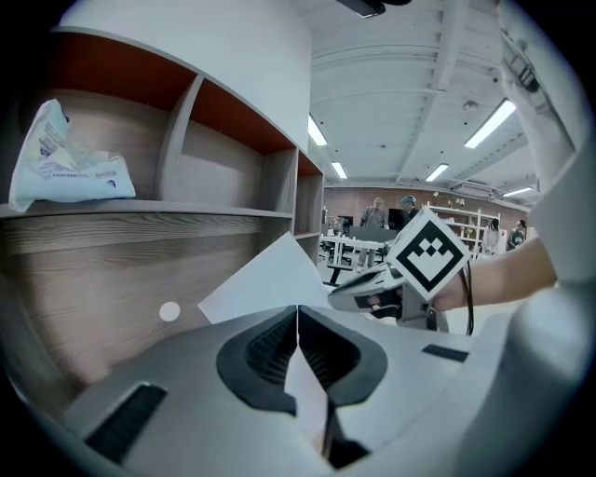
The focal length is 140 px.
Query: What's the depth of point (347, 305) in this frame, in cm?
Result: 18.1 centimetres.
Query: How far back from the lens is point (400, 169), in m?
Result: 3.219 metres.
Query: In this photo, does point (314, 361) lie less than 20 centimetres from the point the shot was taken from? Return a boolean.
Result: True
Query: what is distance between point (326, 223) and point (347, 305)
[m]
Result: 2.529 metres.
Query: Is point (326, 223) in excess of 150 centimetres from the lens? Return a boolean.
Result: True
